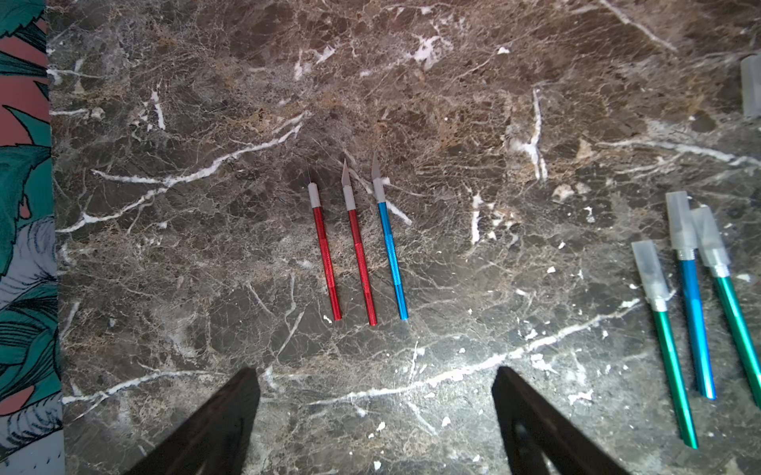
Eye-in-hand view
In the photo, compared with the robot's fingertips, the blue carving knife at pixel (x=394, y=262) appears higher.
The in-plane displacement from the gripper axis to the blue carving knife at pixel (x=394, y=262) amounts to 2 centimeters to the right and 4 centimeters down.
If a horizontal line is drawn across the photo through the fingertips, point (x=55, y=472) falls below it.
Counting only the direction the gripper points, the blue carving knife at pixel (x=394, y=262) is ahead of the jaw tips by 13 centimeters.
